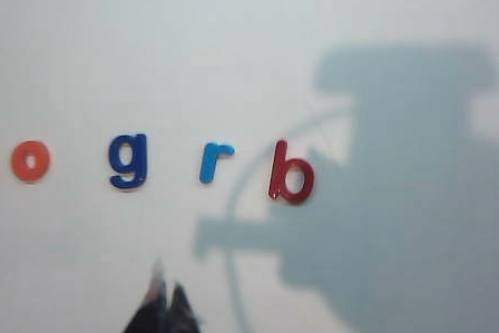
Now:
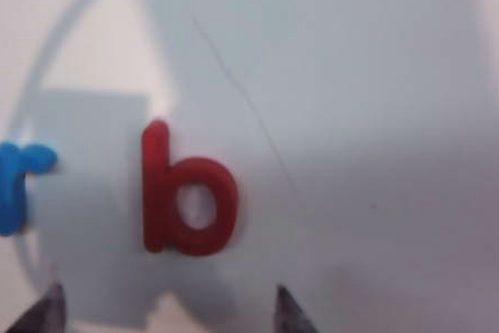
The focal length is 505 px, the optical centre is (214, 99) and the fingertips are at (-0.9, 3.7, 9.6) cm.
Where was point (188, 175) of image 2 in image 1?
[293, 165]
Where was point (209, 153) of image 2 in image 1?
[303, 157]
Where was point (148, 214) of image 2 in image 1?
[272, 180]
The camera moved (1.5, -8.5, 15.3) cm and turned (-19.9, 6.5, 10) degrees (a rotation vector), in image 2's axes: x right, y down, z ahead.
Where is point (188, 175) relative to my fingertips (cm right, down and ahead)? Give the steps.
Match in image 1: (293, 165)
Lens distortion: small
With the camera's turn undone = (293, 165) rotated by (19.9, -6.5, -10) degrees = (231, -22)
Disparity in y = -22 - 175 = -197 px
Pixels from centre = -22 - 99 = -121 px
Depth = (focal length · move down - pixels from centre · move ahead) / disparity = (505 · (-8.5) - (-121) · 15.3) / (-197) = (-4292.5 - (-1851.3)) / (-197) = -2441.2 / (-197) = 12.4 cm
Right of the camera = (x - centre x) · depth / focal length = (188 - 214) · 12.4 / 505 = -0.6 cm
Down from the camera = (y - centre y) · depth / focal length = (175 - 99) · 12.4 / 505 = 1.9 cm
Offset = (right, down, depth) - fingertips = (-0.6, 1.9, 12.4) - (-0.9, 3.7, 9.6) = (0.3, -1.8, 2.8) cm
If I closed now, would that point be between the fingertips? no
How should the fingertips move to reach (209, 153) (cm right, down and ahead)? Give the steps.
Match in image 1: (303, 157)
Lens distortion: small
With the camera's turn undone = (303, 157) rotated by (19.9, -6.5, -10) degrees = (239, -31)
Disparity in y = -31 - 153 = -184 px
Pixels from centre = -31 - 99 = -130 px
Depth = (focal length · move down - pixels from centre · move ahead) / disparity = (505 · (-8.5) - (-130) · 15.3) / (-184) = (-4292.5 - (-1989)) / (-184) = -2303.5 / (-184) = 12.5 cm
Right of the camera = (x - centre x) · depth / focal length = (209 - 214) · 12.5 / 505 = -0.1 cm
Down from the camera = (y - centre y) · depth / focal length = (153 - 99) · 12.5 / 505 = 1.3 cm
Offset = (right, down, depth) - fingertips = (-0.1, 1.3, 12.5) - (-0.9, 3.7, 9.6) = (0.8, -2.4, 2.9) cm
If I closed now, would that point be between the fingertips? no
